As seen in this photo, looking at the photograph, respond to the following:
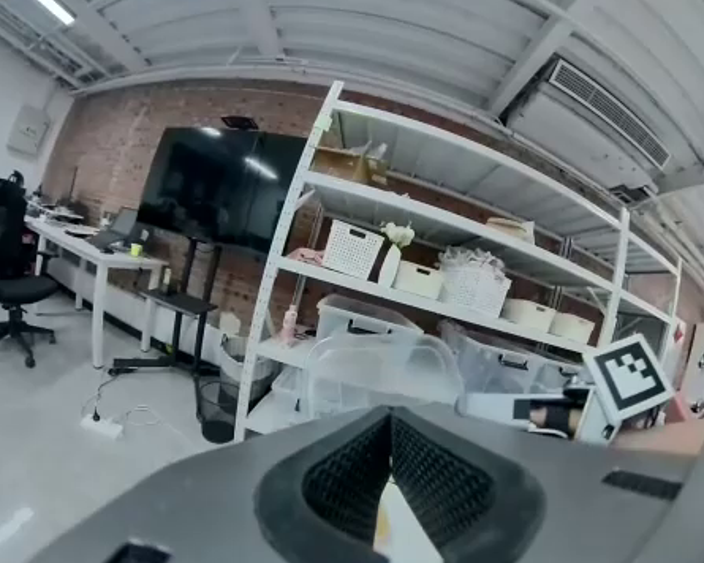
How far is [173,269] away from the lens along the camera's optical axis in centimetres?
182.4

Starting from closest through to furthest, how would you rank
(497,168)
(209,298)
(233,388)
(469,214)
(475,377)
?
1. (475,377)
2. (497,168)
3. (233,388)
4. (209,298)
5. (469,214)

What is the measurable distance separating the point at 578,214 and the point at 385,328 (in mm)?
1556

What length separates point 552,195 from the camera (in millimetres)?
1137

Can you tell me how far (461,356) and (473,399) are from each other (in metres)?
1.066

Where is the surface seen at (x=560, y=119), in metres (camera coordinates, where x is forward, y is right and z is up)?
(1.193, 1.501, 1.256)

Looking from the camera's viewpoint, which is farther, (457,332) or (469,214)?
(469,214)

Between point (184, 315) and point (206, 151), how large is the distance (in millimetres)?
1264

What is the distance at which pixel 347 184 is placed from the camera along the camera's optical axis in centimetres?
109.3

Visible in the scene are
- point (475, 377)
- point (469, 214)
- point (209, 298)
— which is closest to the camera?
point (475, 377)

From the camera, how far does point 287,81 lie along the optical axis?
183.7 centimetres

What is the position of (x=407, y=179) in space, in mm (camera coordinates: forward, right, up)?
(1691, 401, 773)

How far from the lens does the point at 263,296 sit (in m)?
1.110

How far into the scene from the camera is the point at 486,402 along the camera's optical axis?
188mm

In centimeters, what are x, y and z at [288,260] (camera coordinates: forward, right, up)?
(110.9, -29.5, 10.0)

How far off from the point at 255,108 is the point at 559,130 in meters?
2.544

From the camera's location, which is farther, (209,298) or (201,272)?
(201,272)

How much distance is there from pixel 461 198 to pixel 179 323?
2.269 m

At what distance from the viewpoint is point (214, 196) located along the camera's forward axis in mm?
1362

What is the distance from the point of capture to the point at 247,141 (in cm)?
133.6

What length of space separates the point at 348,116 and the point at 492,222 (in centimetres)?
98.9

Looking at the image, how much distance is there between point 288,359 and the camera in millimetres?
1094

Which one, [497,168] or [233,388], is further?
[233,388]
